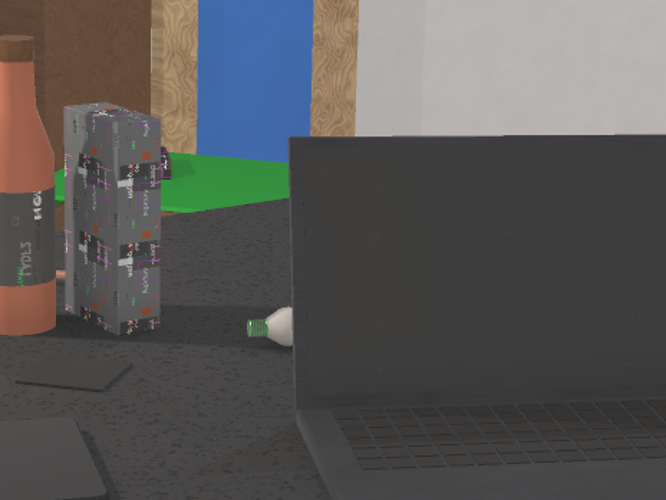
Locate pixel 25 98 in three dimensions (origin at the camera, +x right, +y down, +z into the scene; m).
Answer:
(-0.238, -0.117, 1.492)

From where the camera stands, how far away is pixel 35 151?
58.82 inches

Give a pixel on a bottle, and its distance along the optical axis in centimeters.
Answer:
(16, 201), 149.4 centimeters

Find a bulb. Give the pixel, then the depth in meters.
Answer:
(274, 326), 1.500 meters

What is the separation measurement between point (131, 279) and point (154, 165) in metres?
0.092

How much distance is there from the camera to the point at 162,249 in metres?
1.792

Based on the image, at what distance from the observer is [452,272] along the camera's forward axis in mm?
1359

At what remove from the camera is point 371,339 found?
4.417 ft

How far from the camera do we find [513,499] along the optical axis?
118.4 cm

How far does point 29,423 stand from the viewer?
1304 millimetres

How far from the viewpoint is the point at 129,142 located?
4.902 feet

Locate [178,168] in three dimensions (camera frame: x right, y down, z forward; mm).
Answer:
(-208, -110, 2604)

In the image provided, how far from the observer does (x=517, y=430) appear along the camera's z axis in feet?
4.274

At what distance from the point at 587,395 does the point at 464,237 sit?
0.144 meters
